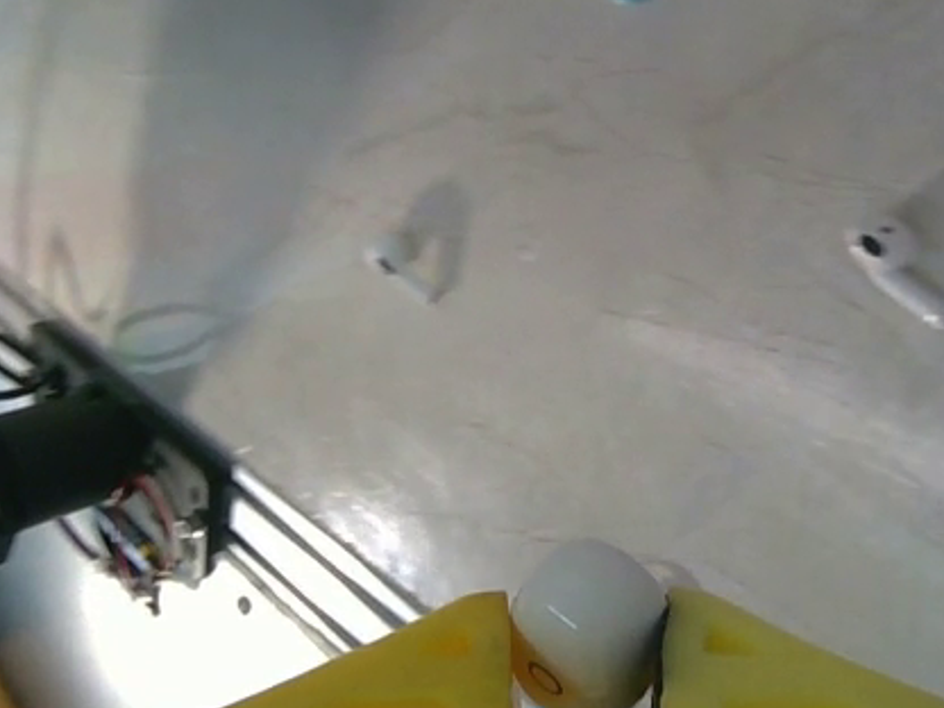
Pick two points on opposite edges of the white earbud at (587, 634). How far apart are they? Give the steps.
Real size ≈ 1.7 cm
Endpoints: (535, 704), (640, 564)
Size in pixels = √((640 − 535)² + (704 − 564)²) = 175 px
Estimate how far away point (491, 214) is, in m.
0.297
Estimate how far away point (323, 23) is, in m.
0.330
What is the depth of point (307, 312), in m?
0.373
